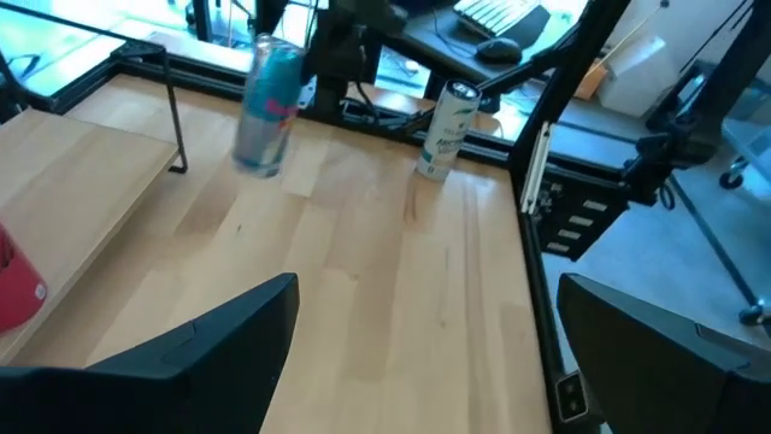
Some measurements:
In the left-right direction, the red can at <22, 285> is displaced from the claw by 30.5cm left.
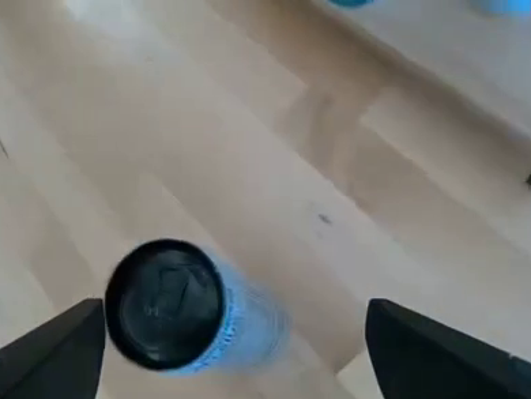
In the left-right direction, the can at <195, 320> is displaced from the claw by 1.3cm left.
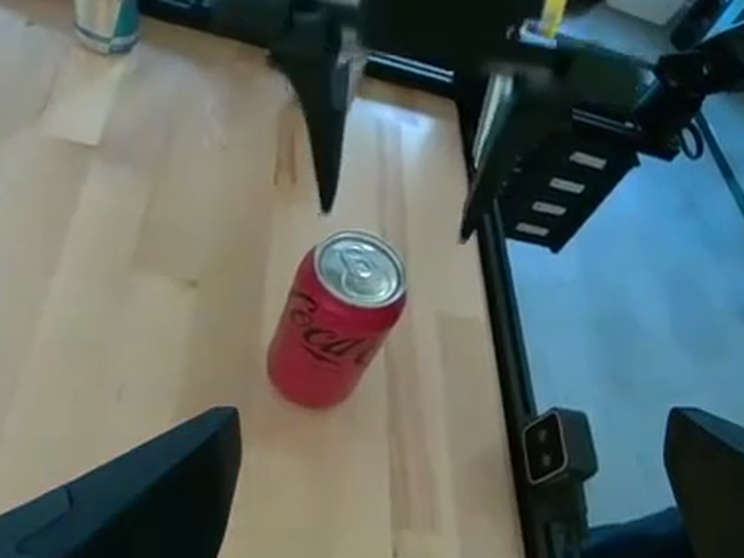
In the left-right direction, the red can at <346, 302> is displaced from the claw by 3.4cm left.
